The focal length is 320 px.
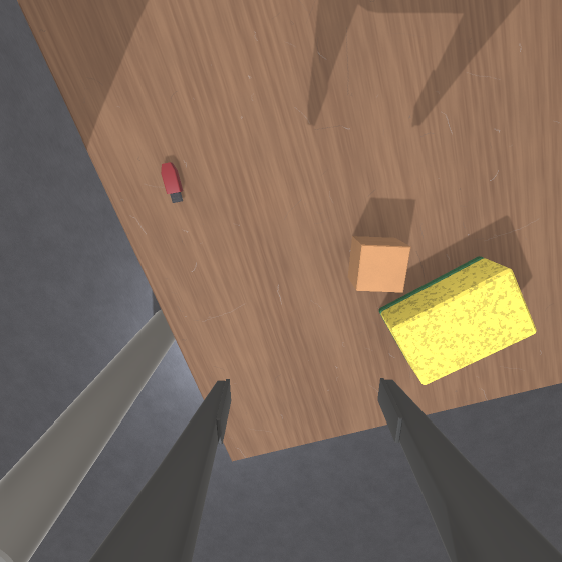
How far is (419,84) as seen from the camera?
0.219 metres

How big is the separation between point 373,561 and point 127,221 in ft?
5.328

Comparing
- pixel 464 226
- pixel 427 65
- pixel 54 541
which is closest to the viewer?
pixel 427 65

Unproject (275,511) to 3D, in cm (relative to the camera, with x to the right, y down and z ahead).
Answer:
(-2.1, 85.9, 118.9)

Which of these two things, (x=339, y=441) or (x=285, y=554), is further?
(x=285, y=554)

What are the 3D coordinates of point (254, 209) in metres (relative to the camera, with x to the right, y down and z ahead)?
(-0.021, -0.056, 0.247)

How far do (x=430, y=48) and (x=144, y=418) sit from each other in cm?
118.5

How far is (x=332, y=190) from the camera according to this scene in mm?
242

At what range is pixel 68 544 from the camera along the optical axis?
1259mm

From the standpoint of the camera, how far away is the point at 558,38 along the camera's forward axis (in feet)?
0.689

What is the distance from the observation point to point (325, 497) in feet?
3.818

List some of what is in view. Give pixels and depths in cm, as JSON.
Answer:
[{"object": "cube", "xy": [378, 264], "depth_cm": 22.4}, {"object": "sponge", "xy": [459, 318], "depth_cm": 23.2}, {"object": "plug", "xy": [172, 181], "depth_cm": 23.4}]

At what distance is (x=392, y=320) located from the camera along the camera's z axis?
244 mm

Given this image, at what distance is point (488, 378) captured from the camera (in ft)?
0.961

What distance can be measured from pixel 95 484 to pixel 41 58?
4.345 feet

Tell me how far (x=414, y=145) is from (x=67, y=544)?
1.798 m

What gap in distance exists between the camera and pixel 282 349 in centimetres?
28.6

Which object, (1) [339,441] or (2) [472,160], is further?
(1) [339,441]
